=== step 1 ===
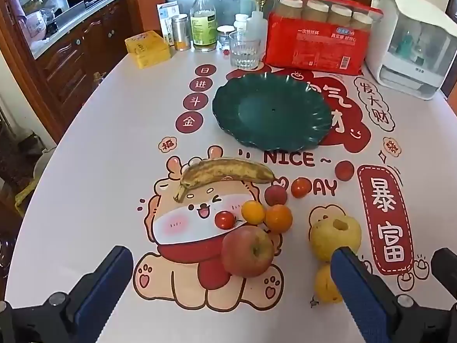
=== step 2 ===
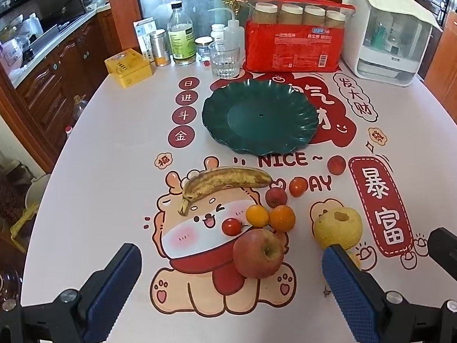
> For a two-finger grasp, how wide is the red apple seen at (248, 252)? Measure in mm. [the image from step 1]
65
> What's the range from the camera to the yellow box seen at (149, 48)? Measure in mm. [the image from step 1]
576
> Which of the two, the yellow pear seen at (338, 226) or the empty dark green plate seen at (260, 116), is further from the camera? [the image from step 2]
empty dark green plate
